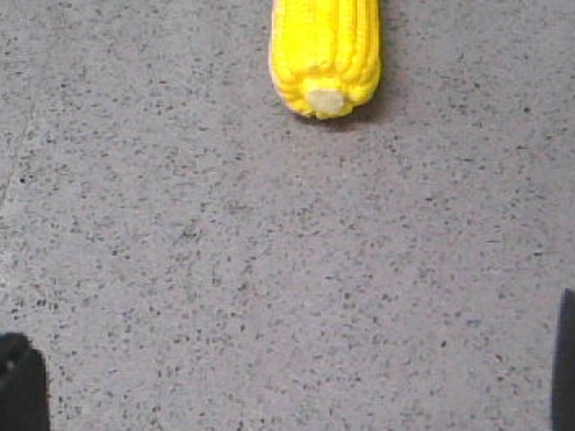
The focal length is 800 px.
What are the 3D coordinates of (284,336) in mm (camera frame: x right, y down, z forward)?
(-1, 46, 311)

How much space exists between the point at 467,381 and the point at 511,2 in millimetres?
221

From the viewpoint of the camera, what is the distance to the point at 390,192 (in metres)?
0.35

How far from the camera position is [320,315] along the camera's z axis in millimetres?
316

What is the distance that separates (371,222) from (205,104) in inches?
4.09

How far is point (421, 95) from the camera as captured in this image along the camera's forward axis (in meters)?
0.39

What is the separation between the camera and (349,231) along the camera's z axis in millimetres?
338

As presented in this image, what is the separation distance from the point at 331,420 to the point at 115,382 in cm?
8.0

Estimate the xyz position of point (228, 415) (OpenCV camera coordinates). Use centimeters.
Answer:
(-2.1, 7.1, 29.3)

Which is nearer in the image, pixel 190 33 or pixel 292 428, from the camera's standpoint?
pixel 292 428

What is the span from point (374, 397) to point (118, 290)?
0.11 m

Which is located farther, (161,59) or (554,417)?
(161,59)

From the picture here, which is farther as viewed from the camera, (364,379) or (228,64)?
(228,64)

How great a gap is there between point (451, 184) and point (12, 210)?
7.52 inches

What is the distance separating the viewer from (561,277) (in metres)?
0.32

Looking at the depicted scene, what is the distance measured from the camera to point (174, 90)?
392mm

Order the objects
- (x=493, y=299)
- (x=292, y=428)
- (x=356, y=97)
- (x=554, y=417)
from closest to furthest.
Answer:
(x=554, y=417) → (x=292, y=428) → (x=493, y=299) → (x=356, y=97)

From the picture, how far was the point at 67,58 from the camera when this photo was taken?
1.339ft

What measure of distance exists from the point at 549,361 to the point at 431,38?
181 mm

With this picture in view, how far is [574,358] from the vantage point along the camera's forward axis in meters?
0.11

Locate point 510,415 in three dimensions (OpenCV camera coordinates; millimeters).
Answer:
(78, 70, 290)

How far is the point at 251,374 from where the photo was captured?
0.992ft

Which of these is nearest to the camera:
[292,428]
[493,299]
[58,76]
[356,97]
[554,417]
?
[554,417]
